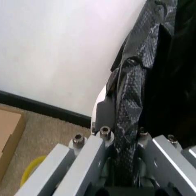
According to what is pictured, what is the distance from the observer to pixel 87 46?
1.376 ft

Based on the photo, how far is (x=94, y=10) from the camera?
0.366 m

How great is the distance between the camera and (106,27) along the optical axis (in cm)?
38.5

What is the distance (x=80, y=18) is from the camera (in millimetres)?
379

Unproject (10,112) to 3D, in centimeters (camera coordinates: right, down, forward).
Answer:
(-31.7, 4.1, 49.3)

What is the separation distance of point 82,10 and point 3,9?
223 millimetres

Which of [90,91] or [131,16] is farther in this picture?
[90,91]

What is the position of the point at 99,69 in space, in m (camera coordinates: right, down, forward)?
(0.006, -0.074, 0.455)

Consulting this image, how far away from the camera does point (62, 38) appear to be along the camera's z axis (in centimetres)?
41.2

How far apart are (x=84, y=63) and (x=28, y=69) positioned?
0.666 ft

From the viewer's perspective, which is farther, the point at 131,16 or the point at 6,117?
the point at 6,117

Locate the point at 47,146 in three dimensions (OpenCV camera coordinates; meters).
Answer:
(-0.191, 0.138, 0.511)

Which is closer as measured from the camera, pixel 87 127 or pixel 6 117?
pixel 6 117

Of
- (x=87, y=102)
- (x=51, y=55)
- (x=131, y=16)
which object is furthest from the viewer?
(x=87, y=102)

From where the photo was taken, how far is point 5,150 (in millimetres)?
425

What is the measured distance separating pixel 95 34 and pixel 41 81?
247 millimetres

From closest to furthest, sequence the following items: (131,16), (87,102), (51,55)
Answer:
(131,16) < (51,55) < (87,102)

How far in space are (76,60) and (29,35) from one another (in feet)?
0.496

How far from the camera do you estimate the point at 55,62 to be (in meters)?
0.456

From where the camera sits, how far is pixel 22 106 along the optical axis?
1.843 ft

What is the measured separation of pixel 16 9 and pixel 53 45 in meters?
0.116

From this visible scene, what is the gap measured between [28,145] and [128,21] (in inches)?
18.46

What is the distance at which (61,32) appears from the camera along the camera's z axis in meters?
0.402
